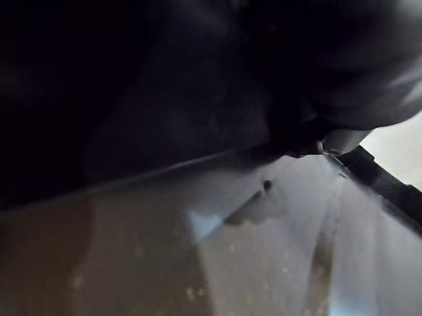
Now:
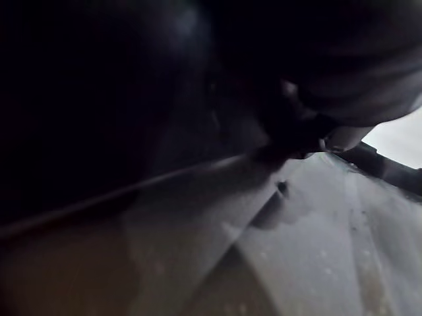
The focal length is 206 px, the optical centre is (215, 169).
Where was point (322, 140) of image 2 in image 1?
on the gripper
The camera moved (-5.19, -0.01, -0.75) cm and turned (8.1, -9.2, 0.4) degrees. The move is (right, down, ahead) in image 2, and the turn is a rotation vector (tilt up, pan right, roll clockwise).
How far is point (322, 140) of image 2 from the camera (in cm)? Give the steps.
Same point in image 1: it moves with the camera, so can't triangulate
Estimated depth ≈ 11.5 cm
